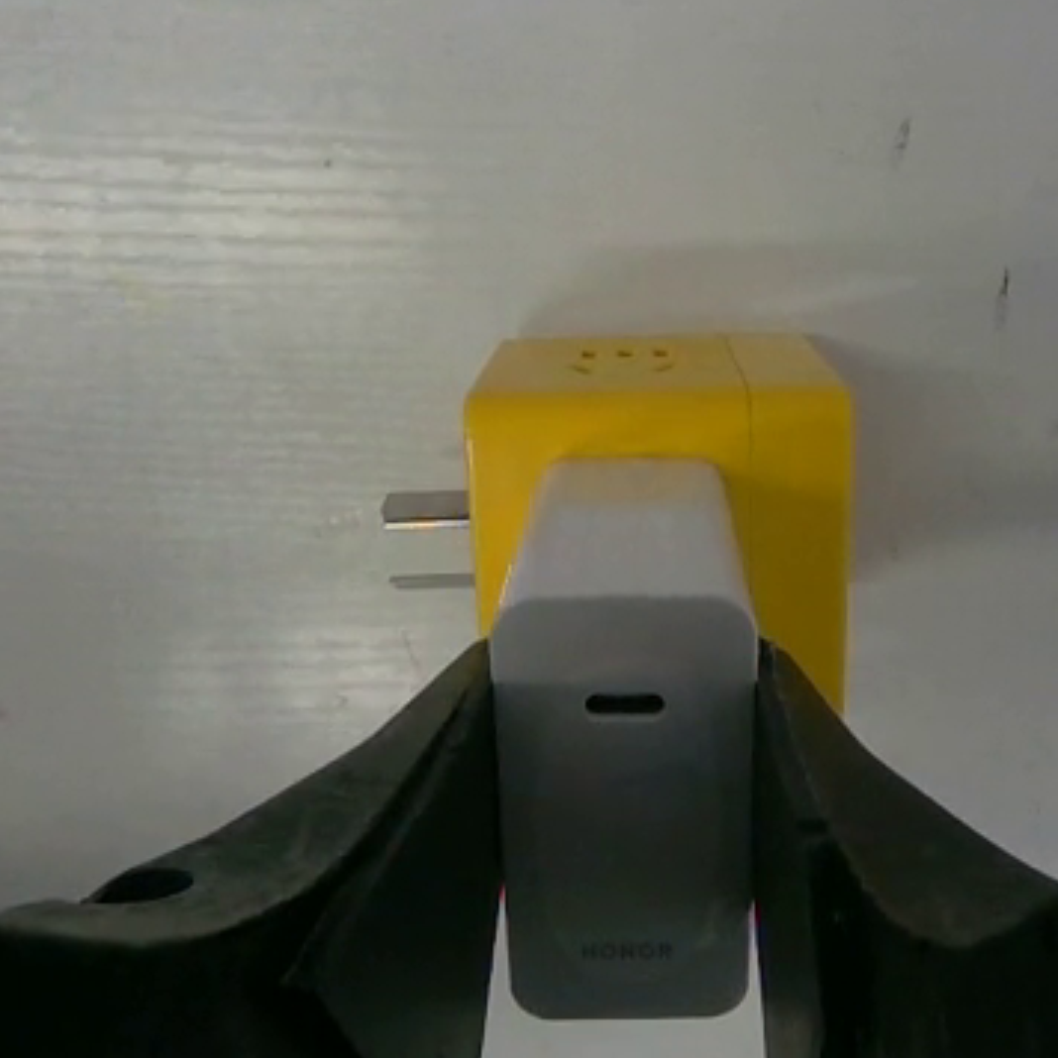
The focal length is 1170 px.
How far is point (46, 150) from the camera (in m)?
0.22
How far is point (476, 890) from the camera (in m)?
0.12
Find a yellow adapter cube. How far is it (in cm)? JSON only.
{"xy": [756, 408], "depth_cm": 17.3}
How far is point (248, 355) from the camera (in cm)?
23.0
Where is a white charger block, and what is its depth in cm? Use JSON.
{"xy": [625, 637], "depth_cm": 12.4}
